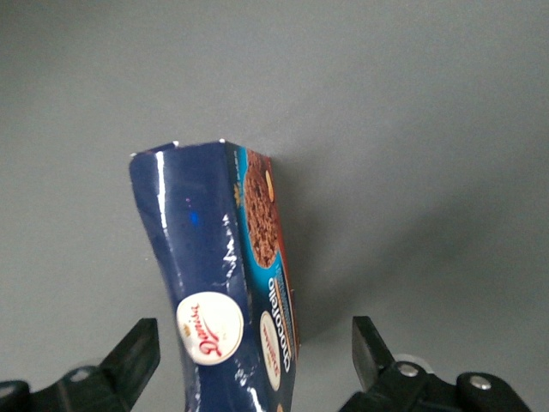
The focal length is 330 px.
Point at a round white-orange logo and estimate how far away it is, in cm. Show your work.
Pixel: (210, 321)
Edge pixels: (200, 292), (223, 360)
Span in pixels = √((223 − 200)² + (360 − 292)²) = 72 px
Physical span ≈ 2.5 cm
Distance from the camera = focal length × physical span / span in pixels = 330 × 2.5 / 72 = 11.5 cm
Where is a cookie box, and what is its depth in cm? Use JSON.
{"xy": [207, 197], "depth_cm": 11.0}
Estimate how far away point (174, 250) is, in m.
0.111
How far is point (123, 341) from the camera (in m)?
0.126
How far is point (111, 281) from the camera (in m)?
0.264
